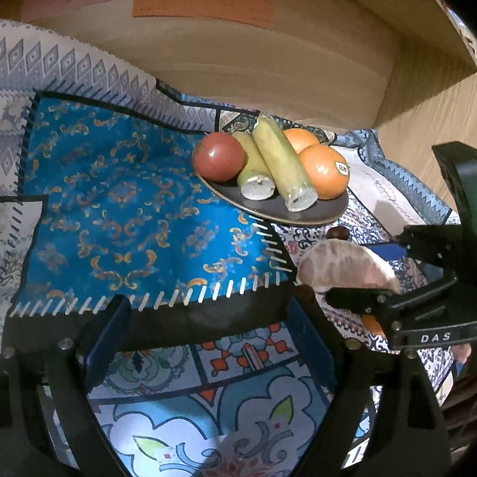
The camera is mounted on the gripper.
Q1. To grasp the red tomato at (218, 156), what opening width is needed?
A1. 4.7 centimeters

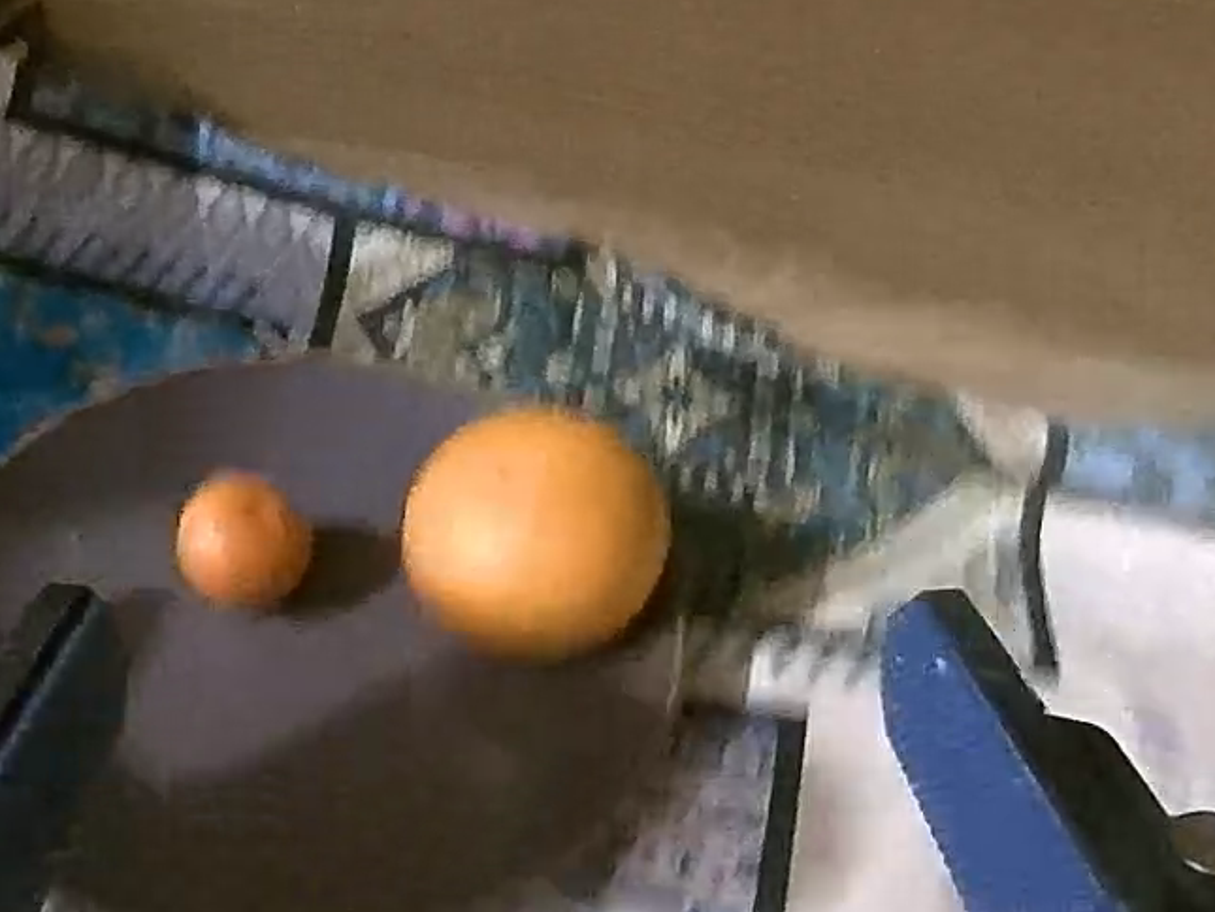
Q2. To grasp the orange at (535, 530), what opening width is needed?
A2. 6.3 centimeters

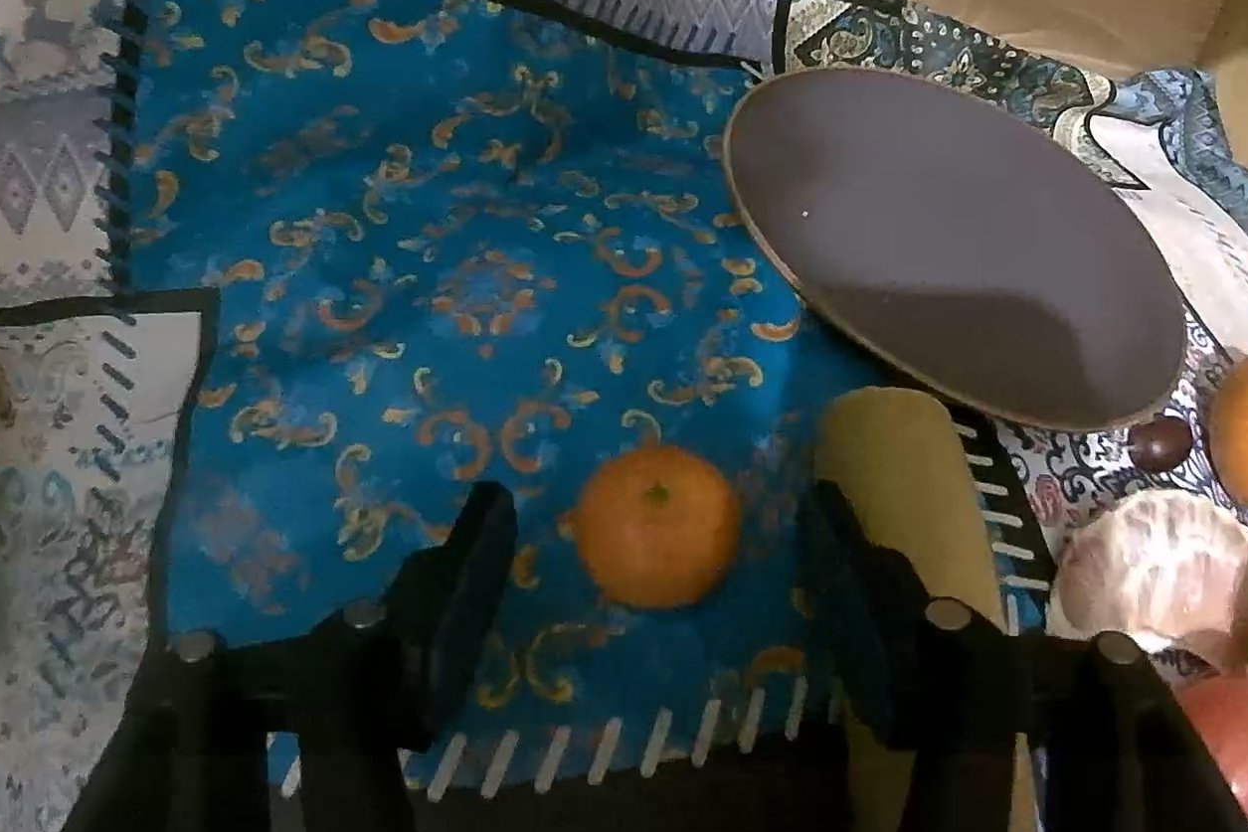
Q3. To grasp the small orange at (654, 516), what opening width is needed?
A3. 3.3 centimeters

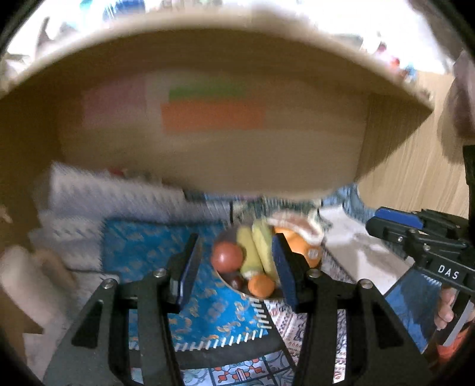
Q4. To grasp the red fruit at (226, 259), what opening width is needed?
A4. 4.6 centimeters

